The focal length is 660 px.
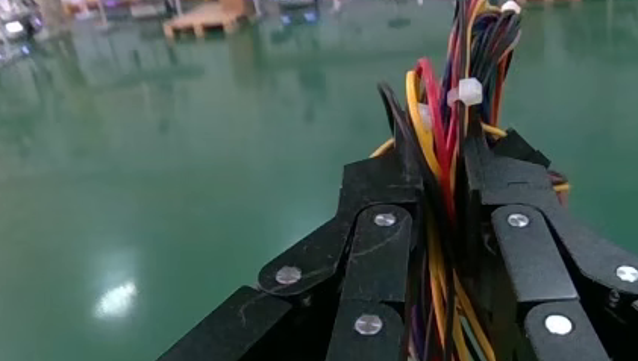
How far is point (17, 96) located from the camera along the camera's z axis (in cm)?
548.5

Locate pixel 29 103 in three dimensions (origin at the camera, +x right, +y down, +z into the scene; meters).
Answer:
(-2.192, -0.597, 5.276)

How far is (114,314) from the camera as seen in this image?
261.9cm

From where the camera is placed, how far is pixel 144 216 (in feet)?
10.942

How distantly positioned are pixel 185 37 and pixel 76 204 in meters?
3.652

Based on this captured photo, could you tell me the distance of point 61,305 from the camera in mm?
2730

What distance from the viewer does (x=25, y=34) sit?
760.0cm

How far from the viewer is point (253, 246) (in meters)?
2.933

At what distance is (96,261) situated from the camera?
9.837 feet

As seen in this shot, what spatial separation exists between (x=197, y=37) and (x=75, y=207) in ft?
11.880

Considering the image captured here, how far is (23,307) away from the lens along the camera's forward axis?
275.7 centimetres

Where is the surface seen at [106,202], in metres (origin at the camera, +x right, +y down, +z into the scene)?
(-1.064, 0.104, 3.509)

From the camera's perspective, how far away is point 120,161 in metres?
3.995

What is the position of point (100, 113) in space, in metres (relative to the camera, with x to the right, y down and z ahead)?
(-1.536, -0.490, 4.873)
